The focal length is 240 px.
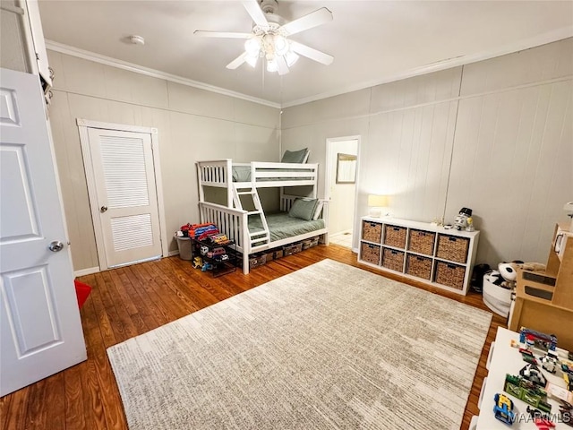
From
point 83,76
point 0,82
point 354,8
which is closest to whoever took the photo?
point 0,82

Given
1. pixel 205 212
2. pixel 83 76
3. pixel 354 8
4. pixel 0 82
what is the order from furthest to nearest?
pixel 205 212 > pixel 83 76 > pixel 354 8 > pixel 0 82

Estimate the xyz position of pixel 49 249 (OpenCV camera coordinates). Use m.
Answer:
(-1.56, 0.23, 1.56)

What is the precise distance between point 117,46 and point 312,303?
356 cm

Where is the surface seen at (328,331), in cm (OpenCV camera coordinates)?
(37, 104, 211)

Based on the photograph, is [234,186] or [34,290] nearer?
[34,290]

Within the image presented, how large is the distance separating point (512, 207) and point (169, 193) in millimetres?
4524

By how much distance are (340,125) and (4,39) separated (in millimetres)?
3781

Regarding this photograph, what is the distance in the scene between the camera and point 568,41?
89.7 inches

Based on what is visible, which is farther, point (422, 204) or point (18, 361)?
point (422, 204)

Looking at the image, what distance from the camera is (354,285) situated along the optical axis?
296cm

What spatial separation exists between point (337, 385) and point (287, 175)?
3096 millimetres

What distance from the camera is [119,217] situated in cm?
331

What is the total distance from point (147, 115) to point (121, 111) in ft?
1.01

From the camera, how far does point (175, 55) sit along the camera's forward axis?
9.40 ft

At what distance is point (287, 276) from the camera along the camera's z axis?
126 inches

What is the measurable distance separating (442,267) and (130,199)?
14.0 ft

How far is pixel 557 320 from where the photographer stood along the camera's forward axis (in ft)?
5.22

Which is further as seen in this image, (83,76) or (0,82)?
(83,76)

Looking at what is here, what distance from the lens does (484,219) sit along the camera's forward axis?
2.89 m

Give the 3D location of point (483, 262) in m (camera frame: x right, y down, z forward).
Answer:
(2.44, 0.58, 2.94)

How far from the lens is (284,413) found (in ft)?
4.61

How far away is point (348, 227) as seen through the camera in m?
5.62
